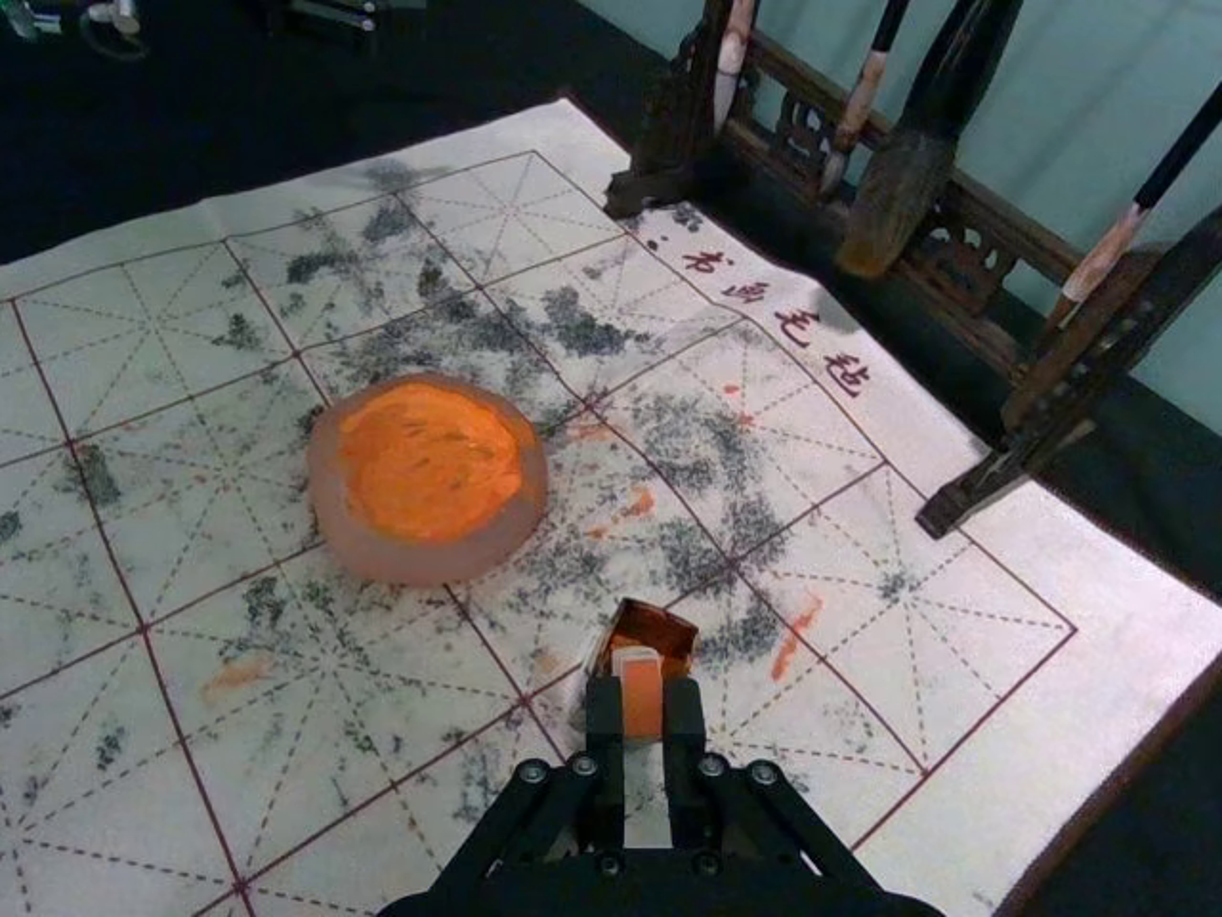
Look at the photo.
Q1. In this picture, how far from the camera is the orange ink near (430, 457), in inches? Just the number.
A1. 12

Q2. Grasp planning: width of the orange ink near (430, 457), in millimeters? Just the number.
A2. 73

